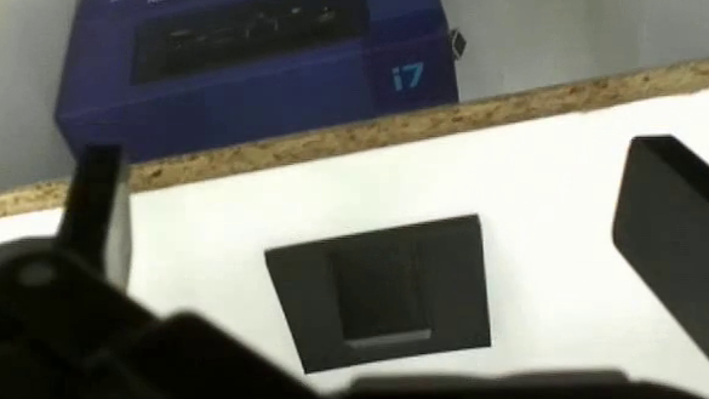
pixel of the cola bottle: not found
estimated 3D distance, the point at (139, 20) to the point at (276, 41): 7.8 cm
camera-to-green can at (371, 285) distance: green can not found
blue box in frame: yes
